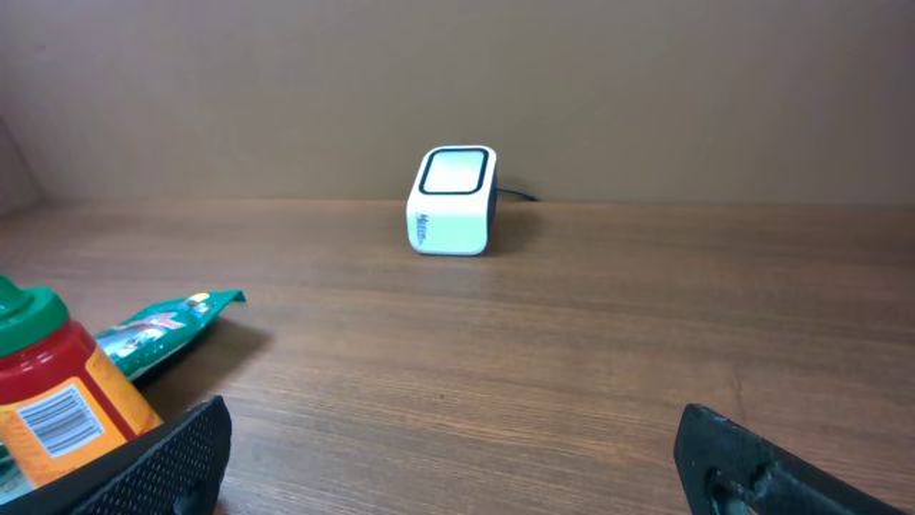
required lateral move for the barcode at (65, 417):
Left
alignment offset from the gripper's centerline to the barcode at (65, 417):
195 mm to the left, 98 mm down
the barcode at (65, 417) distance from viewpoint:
230 mm
